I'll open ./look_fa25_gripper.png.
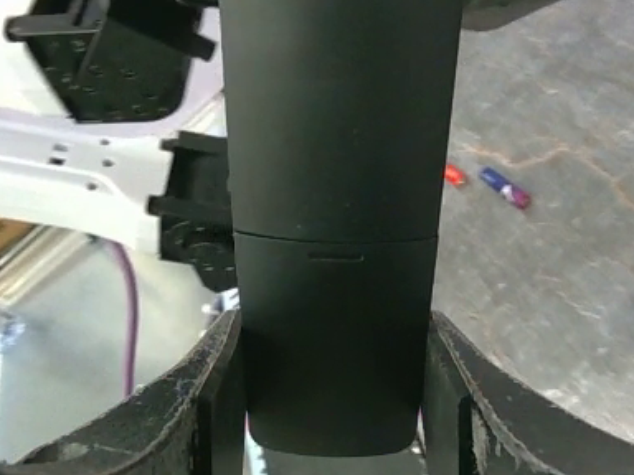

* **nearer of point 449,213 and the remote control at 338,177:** the remote control at 338,177
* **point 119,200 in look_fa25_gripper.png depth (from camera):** 393 mm
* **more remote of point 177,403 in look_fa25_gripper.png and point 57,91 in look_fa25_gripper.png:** point 57,91 in look_fa25_gripper.png
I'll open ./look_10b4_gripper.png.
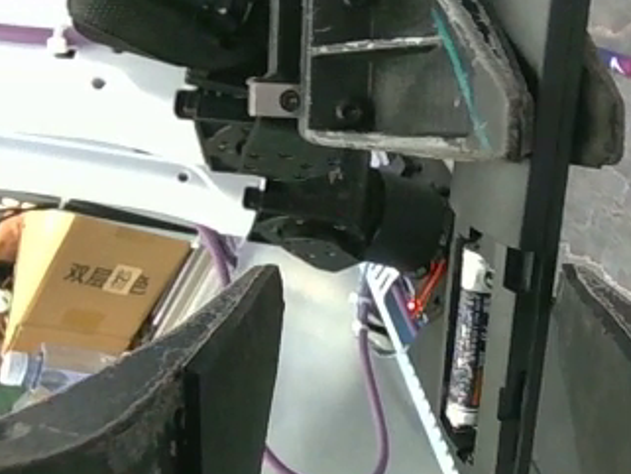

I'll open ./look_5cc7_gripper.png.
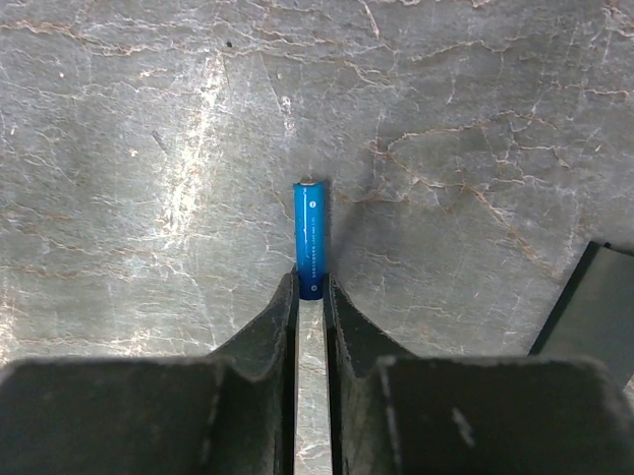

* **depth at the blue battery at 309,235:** 141 mm
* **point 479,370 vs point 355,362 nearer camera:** point 479,370
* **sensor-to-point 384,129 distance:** 134 mm
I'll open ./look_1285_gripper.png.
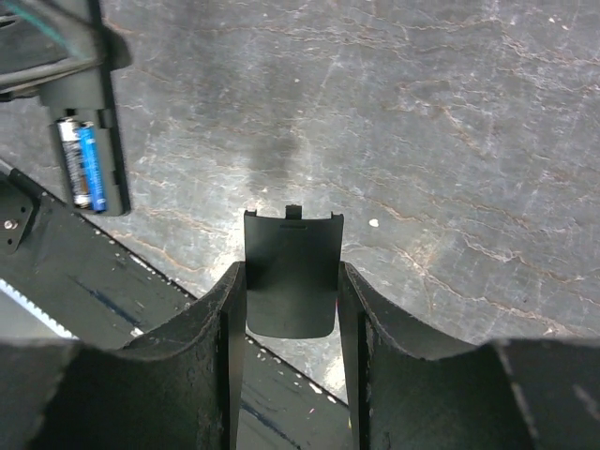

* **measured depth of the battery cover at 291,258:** 143 mm
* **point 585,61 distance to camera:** 258 mm
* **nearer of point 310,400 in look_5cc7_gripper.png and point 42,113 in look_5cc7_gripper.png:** point 42,113 in look_5cc7_gripper.png
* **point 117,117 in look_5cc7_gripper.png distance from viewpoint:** 137 mm
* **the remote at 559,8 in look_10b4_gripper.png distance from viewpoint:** 131 mm
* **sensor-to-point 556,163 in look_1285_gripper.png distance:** 269 mm
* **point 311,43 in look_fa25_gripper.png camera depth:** 99 mm
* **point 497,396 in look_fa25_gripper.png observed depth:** 92 mm
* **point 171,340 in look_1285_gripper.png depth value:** 75 mm
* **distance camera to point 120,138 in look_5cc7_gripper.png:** 140 mm
